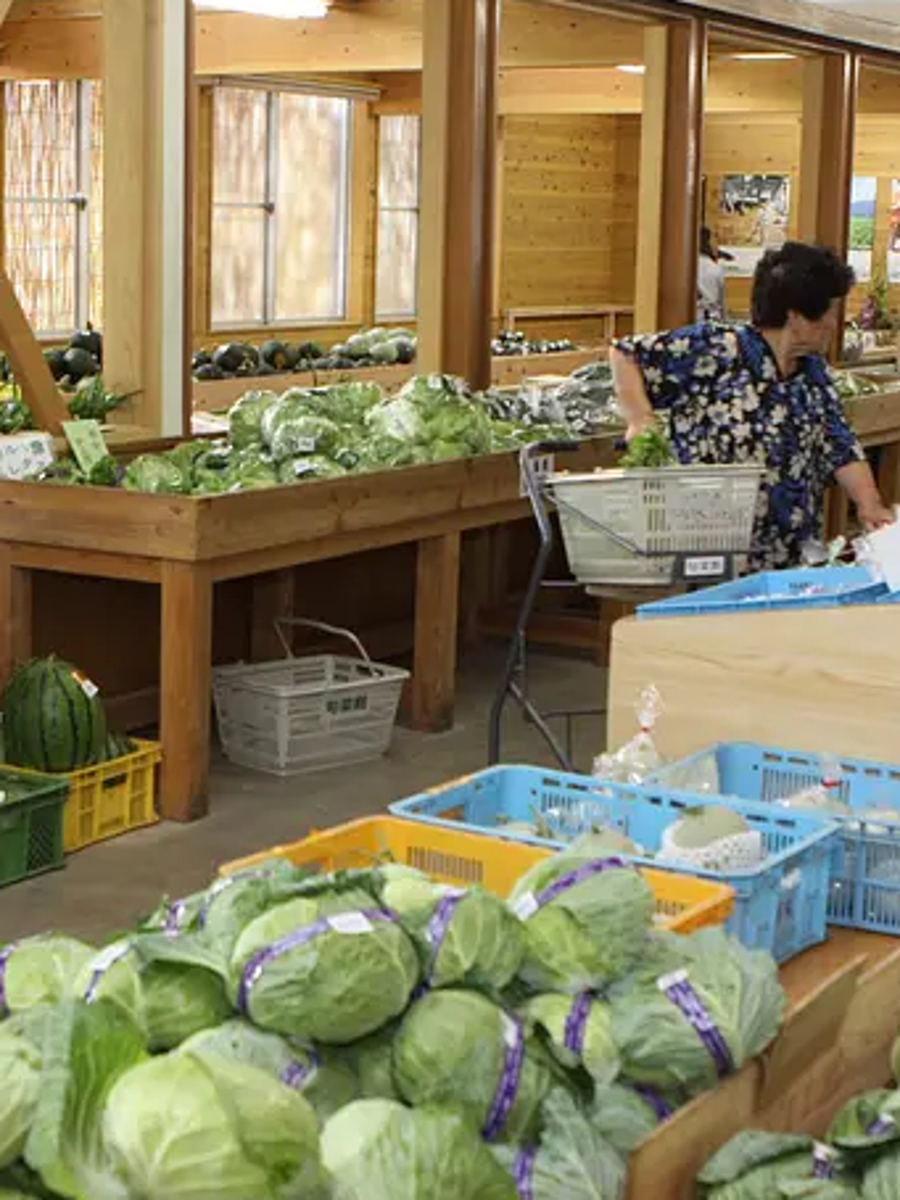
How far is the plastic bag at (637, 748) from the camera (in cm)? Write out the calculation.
Edge pixels: (656, 686), (595, 776)
Physical span ≈ 20.4 cm
Span in the image = √((656 - 595)² + (776 - 686)²) = 109 px
Focal length ≈ 2250 px
Distance = focal length × physical span / span in the image = 2250 × 20.4 / 109 = 421.1 cm
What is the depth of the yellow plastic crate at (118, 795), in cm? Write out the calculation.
Edge pixels: (158, 742), (67, 852)
Physical span ≈ 40.6 cm
Span in the image = √((158 - 67)² + (852 - 742)²) = 143 px
Distance = focal length × physical span / span in the image = 2250 × 40.6 / 143 = 638.8 cm
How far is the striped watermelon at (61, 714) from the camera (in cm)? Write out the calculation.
Edge pixels: (53, 655), (53, 773)
Physical span ≈ 32.6 cm
Span in the image = 773 - 655 = 118 px
Distance = focal length × physical span / span in the image = 2250 × 32.6 / 118 = 621.6 cm
